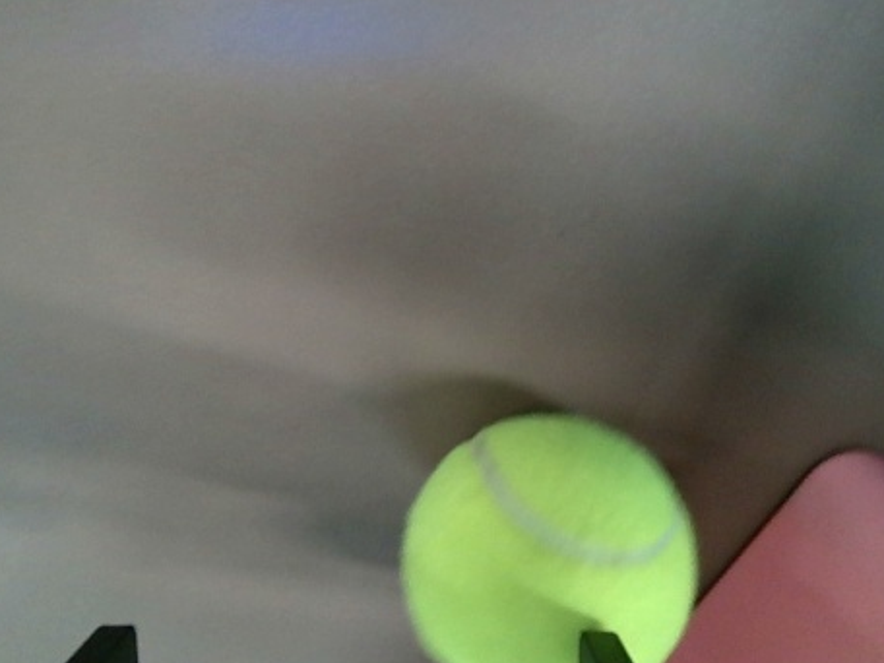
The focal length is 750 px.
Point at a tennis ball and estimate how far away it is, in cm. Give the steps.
Position in the image: (549, 534)
Edge pixels: (416, 628), (679, 497)
Span in pixels = √((679 − 416)² + (628 − 497)²) = 294 px
Physical span ≈ 5.8 cm
Depth = focal length × physical span ÷ span in pixels = 750 × 5.8 ÷ 294 = 14.8 cm
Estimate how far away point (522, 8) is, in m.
0.112
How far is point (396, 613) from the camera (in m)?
0.179
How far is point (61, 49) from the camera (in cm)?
10.5
